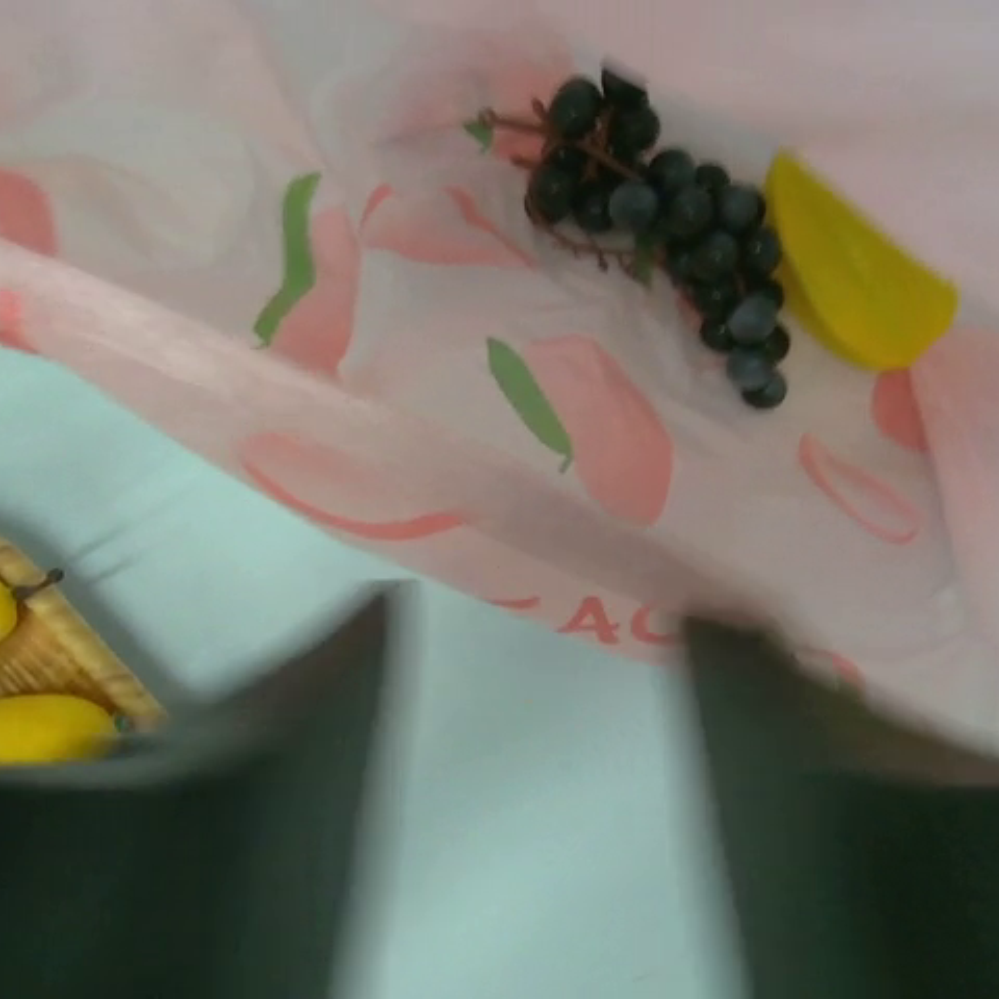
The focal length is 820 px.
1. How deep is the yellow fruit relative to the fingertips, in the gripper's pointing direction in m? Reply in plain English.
Roughly 0.184 meters ahead of the tips.
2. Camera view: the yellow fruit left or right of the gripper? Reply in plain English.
From what I can see, right.
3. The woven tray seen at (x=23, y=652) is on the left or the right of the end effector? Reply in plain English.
Left, I think.
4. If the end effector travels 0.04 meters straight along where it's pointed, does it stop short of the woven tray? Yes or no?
yes
